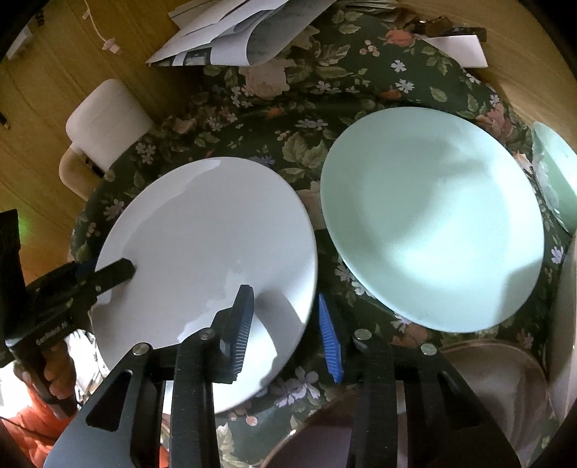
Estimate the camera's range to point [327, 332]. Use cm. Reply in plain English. The z-distance from the camera to point [327, 332] is 8.8cm.
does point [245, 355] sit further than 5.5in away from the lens No
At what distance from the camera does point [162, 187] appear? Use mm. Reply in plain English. The camera is separated from point [162, 187] by 182mm.
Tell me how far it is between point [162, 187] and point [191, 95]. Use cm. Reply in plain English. Straight-line distance, point [162, 187] to point [191, 95]: 13.9cm.
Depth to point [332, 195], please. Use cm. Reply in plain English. Point [332, 195] is at a depth of 14.1cm.
